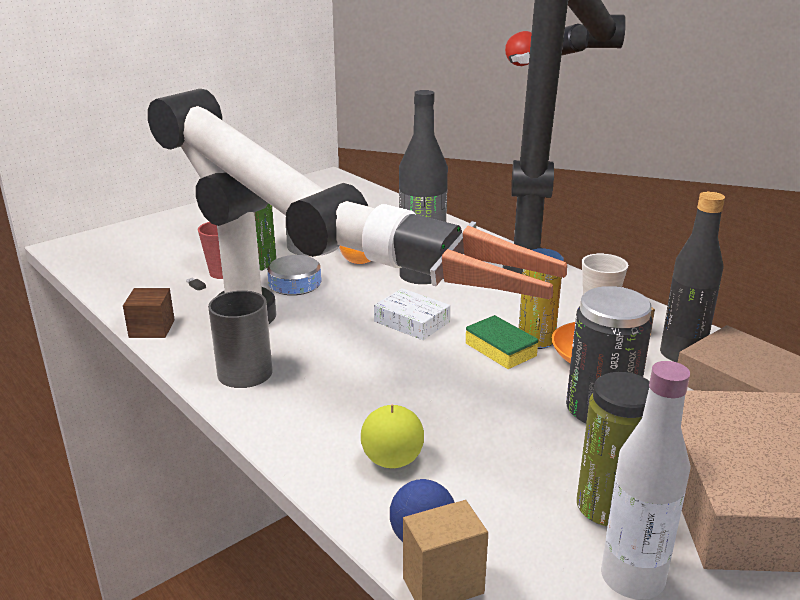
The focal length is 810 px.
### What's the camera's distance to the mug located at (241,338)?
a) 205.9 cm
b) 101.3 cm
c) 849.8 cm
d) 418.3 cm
b

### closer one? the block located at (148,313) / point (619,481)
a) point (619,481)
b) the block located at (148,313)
a

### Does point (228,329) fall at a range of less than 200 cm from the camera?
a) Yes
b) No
a

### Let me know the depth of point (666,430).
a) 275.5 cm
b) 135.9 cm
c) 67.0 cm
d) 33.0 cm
c

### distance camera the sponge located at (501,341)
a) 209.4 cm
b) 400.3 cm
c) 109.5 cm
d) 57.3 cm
c

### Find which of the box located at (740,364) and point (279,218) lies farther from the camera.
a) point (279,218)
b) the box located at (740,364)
a

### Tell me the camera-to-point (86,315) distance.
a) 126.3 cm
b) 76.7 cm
a

